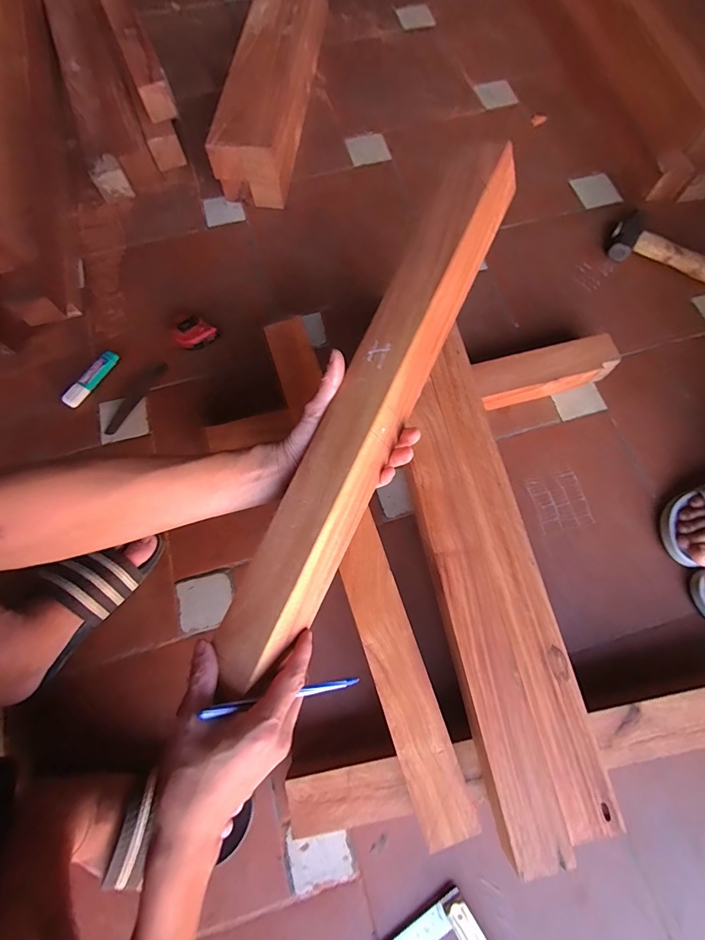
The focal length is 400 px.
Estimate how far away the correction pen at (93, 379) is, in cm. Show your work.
Opposite edges: (116, 353), (65, 405)
True size across the line of sight ≈ 11.4 cm
Apparent size = √((116 − 65)² + (405 − 353)²) = 73 px
Distance from the camera = focal length × true size / apparent size = 400 × 11.4 / 73 = 62.5 cm
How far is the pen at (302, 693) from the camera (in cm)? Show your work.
Opposite edges: (197, 717), (358, 678)
True size across the line of sight ≈ 13.9 cm
Apparent size = √((358 − 197)² + (717 − 678)²) = 166 px
Distance from the camera = focal length × true size / apparent size = 400 × 13.9 / 166 = 33.5 cm
